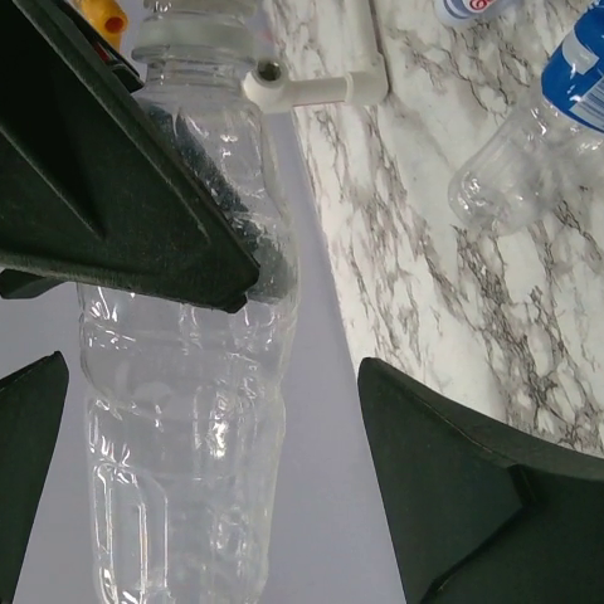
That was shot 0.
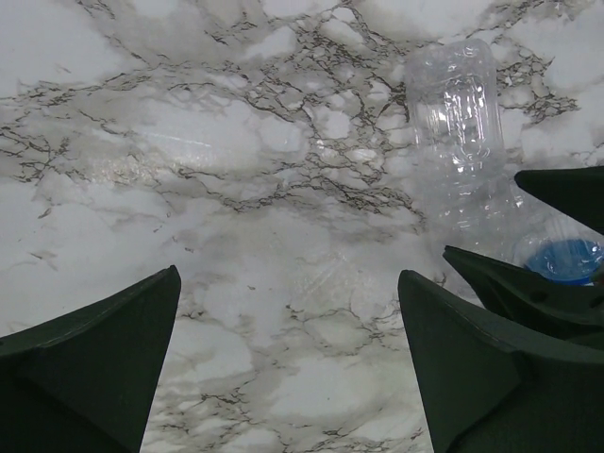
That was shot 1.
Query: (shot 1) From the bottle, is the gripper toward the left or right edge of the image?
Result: left
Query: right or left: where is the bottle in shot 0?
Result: right
